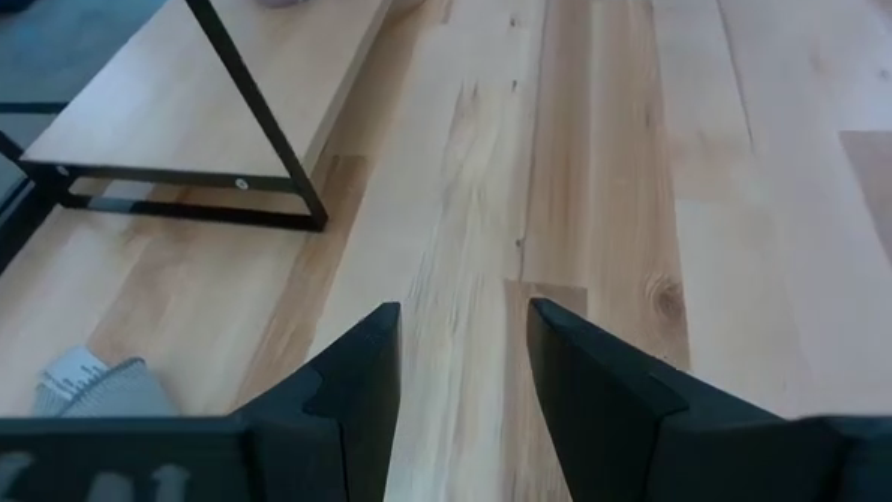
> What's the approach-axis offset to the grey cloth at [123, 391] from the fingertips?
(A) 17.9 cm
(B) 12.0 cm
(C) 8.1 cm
C
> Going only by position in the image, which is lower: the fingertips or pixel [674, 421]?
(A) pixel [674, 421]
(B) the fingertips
A
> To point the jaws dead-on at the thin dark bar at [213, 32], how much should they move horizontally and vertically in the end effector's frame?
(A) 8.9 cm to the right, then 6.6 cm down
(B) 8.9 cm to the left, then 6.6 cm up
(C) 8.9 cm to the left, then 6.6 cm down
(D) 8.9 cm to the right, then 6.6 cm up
B
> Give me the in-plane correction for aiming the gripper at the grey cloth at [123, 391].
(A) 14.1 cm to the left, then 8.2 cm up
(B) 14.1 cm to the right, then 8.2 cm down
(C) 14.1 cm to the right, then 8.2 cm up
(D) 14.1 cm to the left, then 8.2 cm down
D
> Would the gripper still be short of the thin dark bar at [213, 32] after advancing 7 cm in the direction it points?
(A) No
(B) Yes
B
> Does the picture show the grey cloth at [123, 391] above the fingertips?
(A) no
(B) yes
A
